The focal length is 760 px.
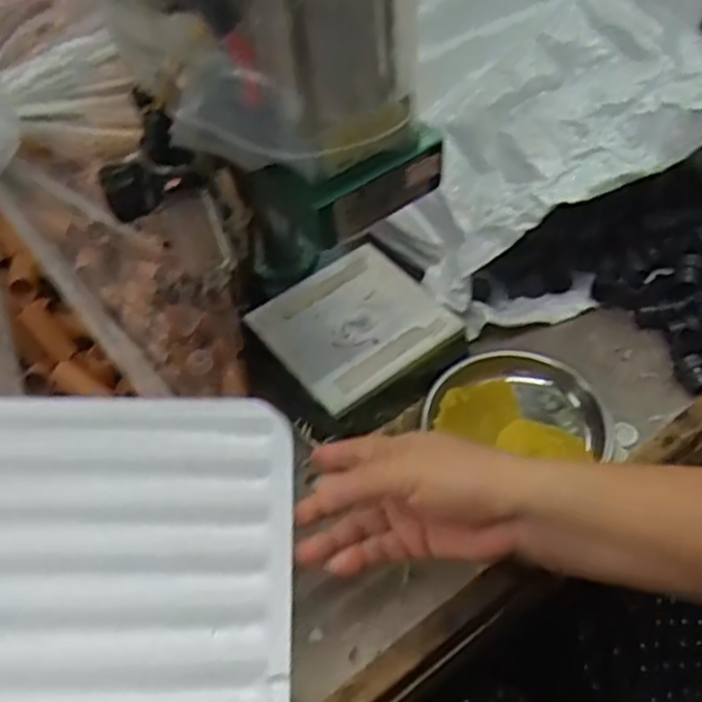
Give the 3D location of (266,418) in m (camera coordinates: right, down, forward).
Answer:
(-0.053, 0.042, 0.476)

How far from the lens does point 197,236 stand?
0.48 m

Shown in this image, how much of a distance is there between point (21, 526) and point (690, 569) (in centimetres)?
35.7

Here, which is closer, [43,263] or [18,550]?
[18,550]

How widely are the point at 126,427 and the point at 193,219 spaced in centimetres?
13.6

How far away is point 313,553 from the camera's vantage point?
436mm

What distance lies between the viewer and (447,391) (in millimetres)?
565

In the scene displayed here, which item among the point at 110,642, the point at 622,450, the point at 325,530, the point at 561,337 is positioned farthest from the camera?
the point at 561,337

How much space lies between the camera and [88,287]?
21.87 inches

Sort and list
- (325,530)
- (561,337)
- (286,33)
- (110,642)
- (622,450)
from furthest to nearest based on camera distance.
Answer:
1. (561,337)
2. (622,450)
3. (325,530)
4. (110,642)
5. (286,33)

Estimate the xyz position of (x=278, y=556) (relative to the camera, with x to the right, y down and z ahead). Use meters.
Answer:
(-0.041, 0.116, 0.431)

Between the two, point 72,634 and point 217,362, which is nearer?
point 72,634

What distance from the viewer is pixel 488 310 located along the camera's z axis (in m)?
0.59

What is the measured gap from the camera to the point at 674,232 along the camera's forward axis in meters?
0.60

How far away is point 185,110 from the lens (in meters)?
0.39

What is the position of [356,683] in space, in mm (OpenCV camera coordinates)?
(3, 185, 428)

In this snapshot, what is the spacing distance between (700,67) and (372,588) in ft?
1.46

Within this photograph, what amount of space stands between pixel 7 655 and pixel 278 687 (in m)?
0.14

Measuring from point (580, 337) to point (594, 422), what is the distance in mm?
93

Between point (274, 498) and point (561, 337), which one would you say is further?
point (561, 337)

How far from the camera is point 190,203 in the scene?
0.48m

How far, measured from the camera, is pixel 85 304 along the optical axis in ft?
1.81

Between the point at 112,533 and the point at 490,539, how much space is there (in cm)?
21.1
